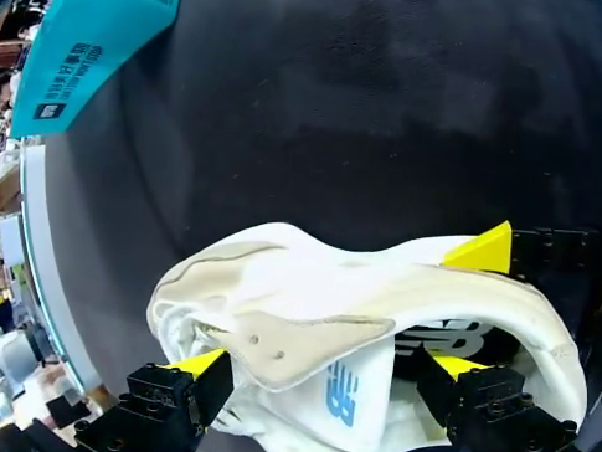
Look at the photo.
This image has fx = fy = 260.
| the surface at (x=392, y=222) z-depth | 160 mm |
| the surface at (x=292, y=93) distance from lens | 170 mm |
| true distance the surface at (x=292, y=93) to the surface at (x=392, y=222) | 113 mm |
| the surface at (x=161, y=271) distance from lens | 250 mm |
